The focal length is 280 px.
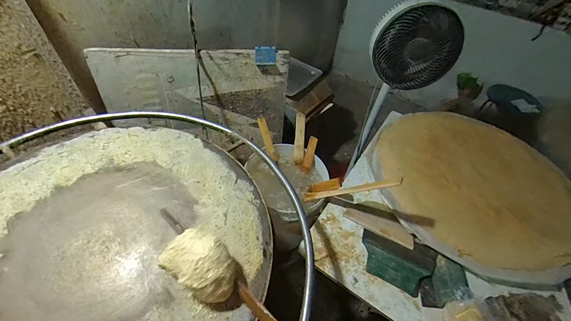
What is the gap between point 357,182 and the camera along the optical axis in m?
0.975

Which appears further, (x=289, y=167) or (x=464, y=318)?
(x=289, y=167)

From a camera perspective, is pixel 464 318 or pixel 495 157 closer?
pixel 464 318

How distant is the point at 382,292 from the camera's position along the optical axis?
2.298ft

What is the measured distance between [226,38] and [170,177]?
92.6 centimetres

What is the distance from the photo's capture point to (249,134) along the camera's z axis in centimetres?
109.7

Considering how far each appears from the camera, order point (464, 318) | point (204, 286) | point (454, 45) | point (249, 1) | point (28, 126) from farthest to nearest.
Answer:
point (249, 1) → point (454, 45) → point (28, 126) → point (464, 318) → point (204, 286)

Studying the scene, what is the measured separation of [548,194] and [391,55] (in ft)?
2.239

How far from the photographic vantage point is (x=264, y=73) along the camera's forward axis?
948 millimetres

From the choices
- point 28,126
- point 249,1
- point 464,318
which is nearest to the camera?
point 464,318

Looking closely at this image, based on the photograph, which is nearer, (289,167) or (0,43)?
(0,43)

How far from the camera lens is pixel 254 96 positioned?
3.287 ft

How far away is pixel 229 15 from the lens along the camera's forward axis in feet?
4.192

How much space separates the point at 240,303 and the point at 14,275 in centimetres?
39.0

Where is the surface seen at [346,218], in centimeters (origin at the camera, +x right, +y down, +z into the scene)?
(18.6, 17.6, 83.7)

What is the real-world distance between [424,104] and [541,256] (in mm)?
1906

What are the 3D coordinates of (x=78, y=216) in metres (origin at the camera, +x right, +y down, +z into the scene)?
(-0.415, 0.113, 0.552)

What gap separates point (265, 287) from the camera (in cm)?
50.7

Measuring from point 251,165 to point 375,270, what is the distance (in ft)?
1.665

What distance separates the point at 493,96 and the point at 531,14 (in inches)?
24.08

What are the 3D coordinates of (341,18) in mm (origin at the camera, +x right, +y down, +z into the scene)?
(496, -1248, 2417)

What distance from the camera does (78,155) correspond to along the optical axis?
649 mm

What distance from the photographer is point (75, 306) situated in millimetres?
451
